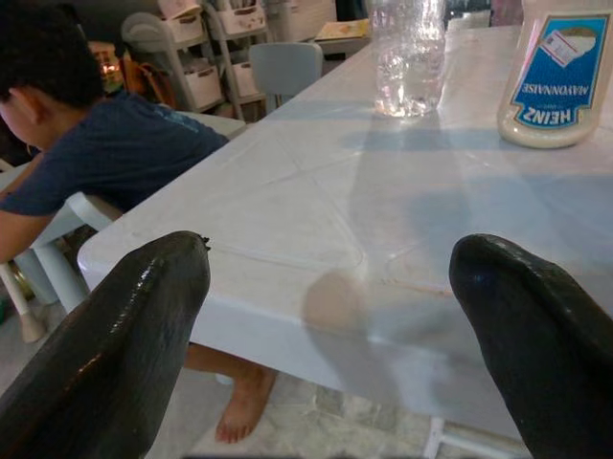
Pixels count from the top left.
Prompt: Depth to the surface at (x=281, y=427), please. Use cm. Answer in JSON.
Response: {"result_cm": 87.7}

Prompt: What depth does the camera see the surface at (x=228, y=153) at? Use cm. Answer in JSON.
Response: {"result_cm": 33.2}

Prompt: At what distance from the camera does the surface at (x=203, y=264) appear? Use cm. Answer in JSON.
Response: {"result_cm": 10.2}

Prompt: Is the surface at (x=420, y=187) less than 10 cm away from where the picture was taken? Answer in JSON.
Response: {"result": false}

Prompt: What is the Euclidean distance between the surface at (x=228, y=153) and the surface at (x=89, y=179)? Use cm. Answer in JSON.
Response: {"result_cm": 42.5}

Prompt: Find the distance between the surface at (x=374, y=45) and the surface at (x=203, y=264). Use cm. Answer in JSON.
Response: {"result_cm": 29.9}

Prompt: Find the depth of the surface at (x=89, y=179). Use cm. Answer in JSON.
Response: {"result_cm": 64.1}

